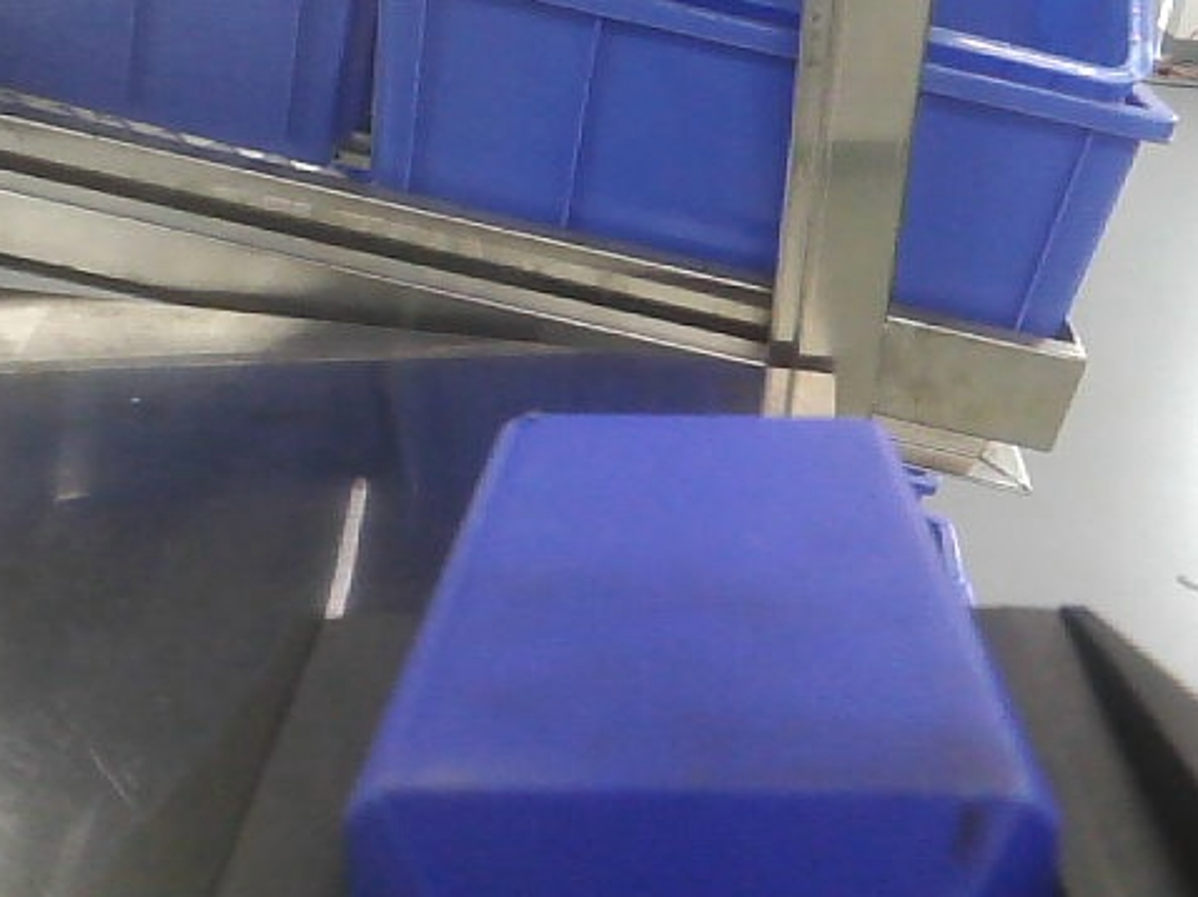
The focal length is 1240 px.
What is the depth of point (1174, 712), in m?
0.09
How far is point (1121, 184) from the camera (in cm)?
72.5
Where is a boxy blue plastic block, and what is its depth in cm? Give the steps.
Position in the image: (700, 750)
Opposite edges: (389, 707), (1008, 707)
Size in pixels = 1008 - 389 = 619 px
Real size ≈ 3.9 cm
Depth = focal length * real size / size in pixels = 1240 * 3.9 / 619 = 7.8 cm
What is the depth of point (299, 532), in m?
0.53
